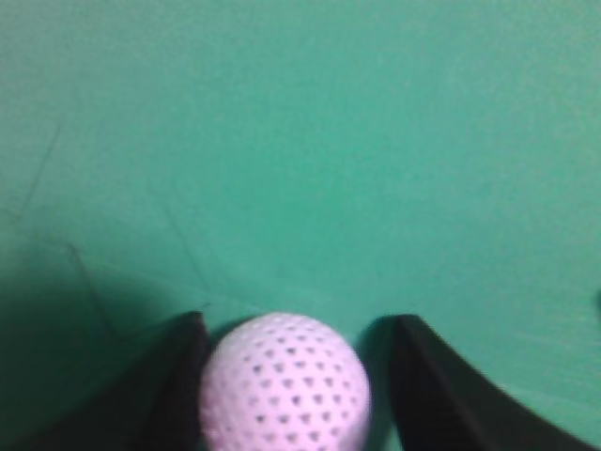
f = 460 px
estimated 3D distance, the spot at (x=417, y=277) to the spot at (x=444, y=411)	4.4 cm
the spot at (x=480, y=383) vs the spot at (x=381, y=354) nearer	the spot at (x=480, y=383)
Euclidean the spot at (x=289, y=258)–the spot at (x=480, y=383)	5.5 cm
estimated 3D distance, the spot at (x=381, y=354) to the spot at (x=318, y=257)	3.1 cm
